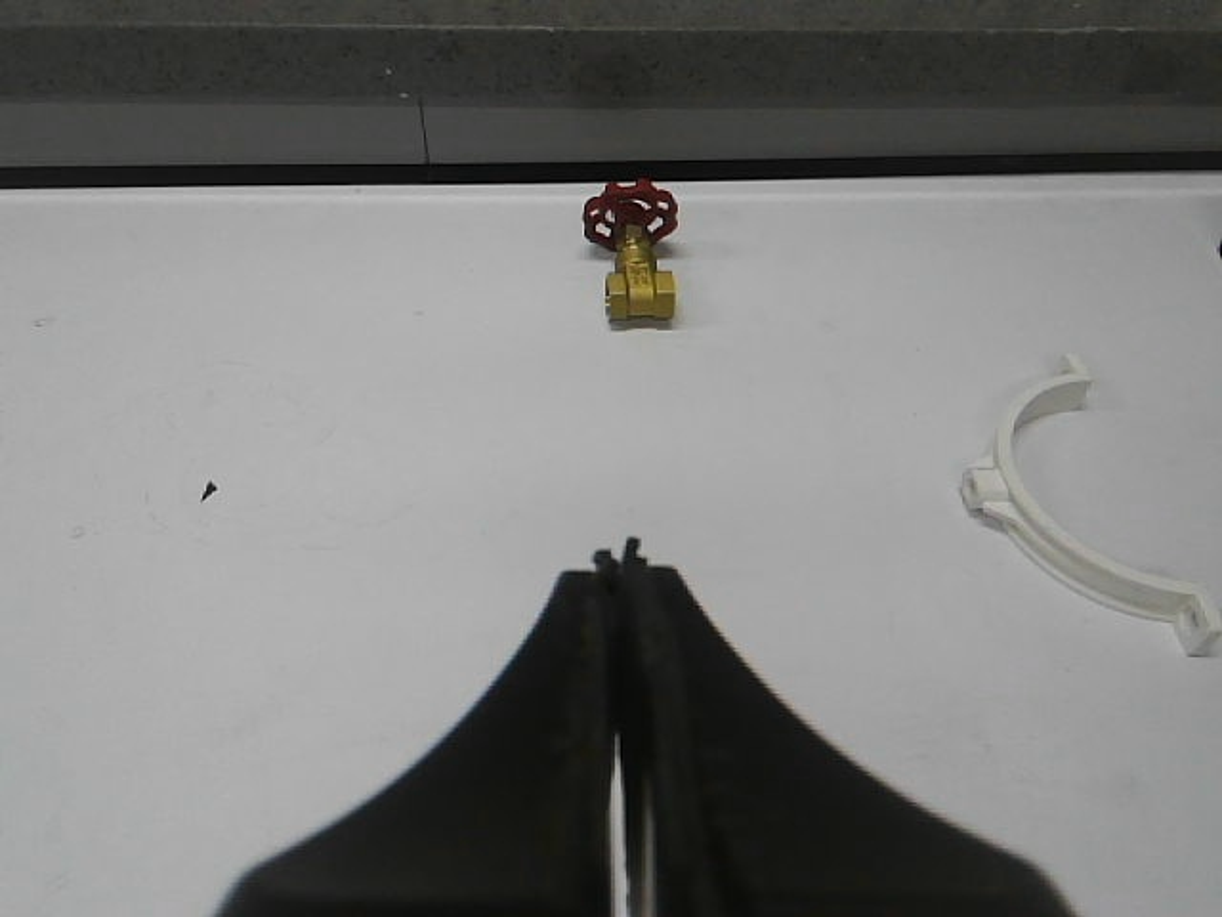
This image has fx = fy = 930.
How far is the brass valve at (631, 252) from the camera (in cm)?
51.7
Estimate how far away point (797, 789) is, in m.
0.071
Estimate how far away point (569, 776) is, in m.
0.073
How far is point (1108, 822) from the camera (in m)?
0.320
